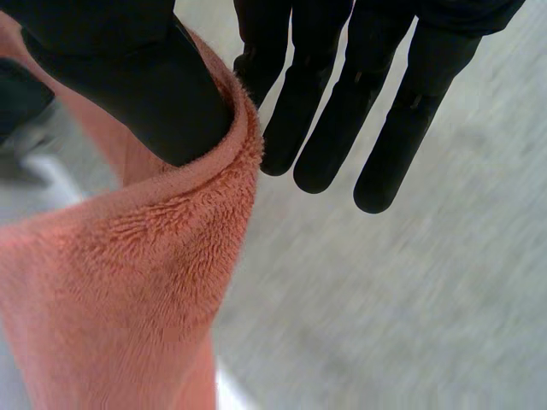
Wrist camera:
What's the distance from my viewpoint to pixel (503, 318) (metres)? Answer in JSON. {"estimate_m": 0.475}
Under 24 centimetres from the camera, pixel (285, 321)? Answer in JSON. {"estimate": false}
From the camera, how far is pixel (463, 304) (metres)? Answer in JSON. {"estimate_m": 0.492}
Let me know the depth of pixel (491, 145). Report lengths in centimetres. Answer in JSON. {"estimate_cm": 50.0}
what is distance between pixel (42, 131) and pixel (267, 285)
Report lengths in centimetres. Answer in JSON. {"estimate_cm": 60.9}
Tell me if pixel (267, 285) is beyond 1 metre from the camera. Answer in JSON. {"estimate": false}
